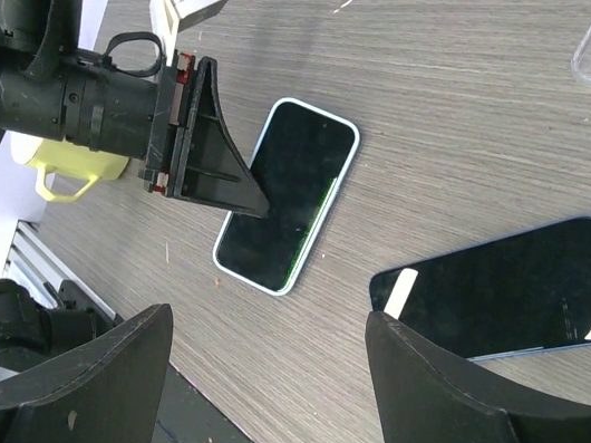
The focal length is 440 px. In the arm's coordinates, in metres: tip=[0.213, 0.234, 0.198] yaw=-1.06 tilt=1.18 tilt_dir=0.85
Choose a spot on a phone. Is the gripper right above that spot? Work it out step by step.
Phone: pixel (307, 145)
Going straight down, the gripper lands at: (442, 333)
Error right in the picture ≈ -0.094 m
Error up in the picture ≈ 0.155 m
Picture right, in the arm's axes = (cos(yaw), sin(yaw)) = (cos(-1.06), sin(-1.06)) = (0.489, -0.872)
Picture up, in the arm's axes = (-sin(yaw), cos(yaw)) = (0.872, 0.489)
Move = error right × picture right + error up × picture up = -0.094 × (0.489, -0.872) + 0.155 × (0.872, 0.489) = (0.089, 0.158) m
Target = tip + move = (0.213, 0.234) + (0.089, 0.158) = (0.302, 0.392) m
Length of the move = √(0.089² + 0.158²) = 0.181 m
Lined up (within 0.02 m)? 0.181 ≥ 0.02, so no
